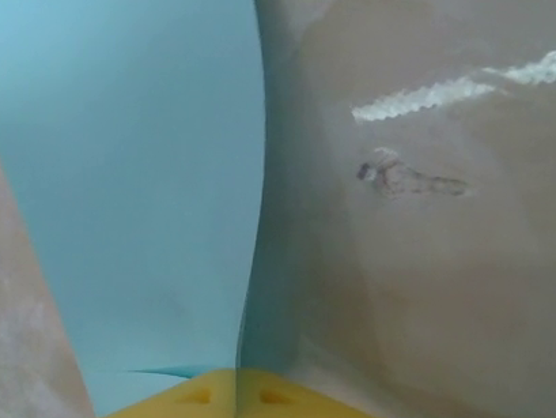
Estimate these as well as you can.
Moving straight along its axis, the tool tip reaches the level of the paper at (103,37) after 48 mm.
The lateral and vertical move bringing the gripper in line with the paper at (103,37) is 28 mm to the left and 53 mm up.
